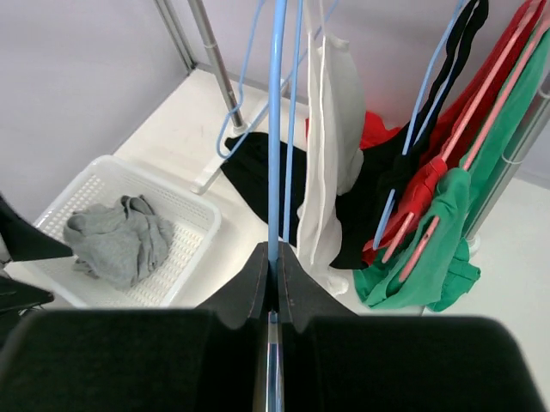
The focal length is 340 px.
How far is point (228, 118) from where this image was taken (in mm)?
840

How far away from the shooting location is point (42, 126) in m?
0.74

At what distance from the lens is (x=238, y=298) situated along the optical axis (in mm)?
86

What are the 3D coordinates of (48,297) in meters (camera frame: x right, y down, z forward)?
(-0.262, 0.100, 0.382)

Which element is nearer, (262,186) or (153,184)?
(153,184)

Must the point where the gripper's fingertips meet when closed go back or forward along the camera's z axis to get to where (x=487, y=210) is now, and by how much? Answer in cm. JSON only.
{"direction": "forward", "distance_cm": 32.7}

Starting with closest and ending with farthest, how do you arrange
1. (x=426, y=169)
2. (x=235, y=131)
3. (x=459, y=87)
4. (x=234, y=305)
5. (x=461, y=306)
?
(x=234, y=305) → (x=426, y=169) → (x=461, y=306) → (x=459, y=87) → (x=235, y=131)

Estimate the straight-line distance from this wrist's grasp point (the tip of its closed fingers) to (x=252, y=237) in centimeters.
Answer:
53.0

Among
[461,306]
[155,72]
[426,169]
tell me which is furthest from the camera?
[155,72]

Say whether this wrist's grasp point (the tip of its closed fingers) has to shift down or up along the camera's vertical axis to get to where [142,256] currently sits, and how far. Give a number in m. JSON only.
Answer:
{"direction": "down", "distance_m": 0.072}

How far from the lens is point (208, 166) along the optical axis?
2.495 ft

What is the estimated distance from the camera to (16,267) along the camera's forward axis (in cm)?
73.3

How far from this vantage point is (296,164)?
72.2cm

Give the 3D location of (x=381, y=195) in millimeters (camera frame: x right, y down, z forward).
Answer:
(102, -15, 324)

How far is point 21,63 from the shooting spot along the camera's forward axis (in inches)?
26.18

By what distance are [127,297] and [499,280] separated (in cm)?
67.9

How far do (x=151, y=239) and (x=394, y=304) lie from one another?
18.34 inches

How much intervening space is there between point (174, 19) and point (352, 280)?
803 millimetres

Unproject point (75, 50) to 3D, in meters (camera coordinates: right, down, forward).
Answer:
(-0.444, -0.355, 0.734)

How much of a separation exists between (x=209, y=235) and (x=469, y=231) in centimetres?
42.4

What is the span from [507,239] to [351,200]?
290 millimetres

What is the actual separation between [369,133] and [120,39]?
640mm

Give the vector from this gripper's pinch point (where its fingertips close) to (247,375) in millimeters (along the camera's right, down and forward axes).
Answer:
(-4, 11, -92)

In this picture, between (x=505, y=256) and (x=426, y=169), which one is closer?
(x=426, y=169)

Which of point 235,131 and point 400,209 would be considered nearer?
point 400,209

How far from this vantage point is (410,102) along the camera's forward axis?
68.8 cm

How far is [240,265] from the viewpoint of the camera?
25.66 inches
